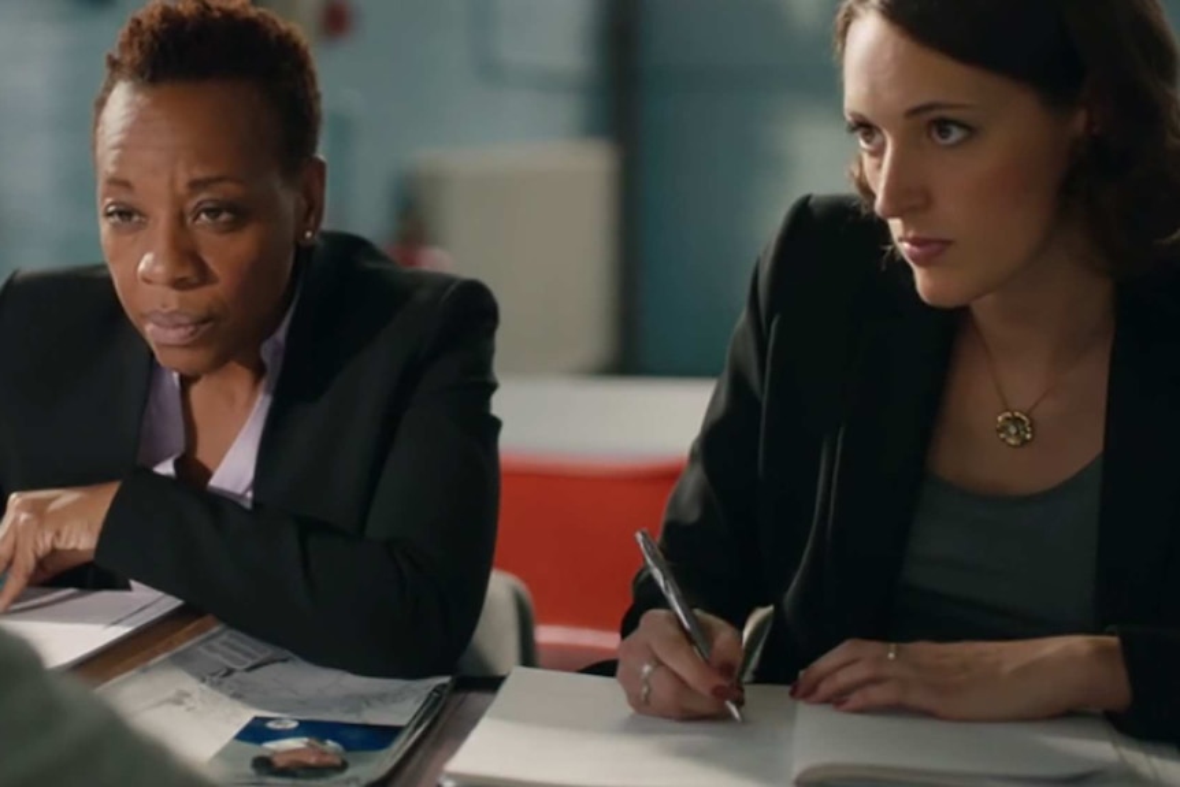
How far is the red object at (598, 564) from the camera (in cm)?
346.7
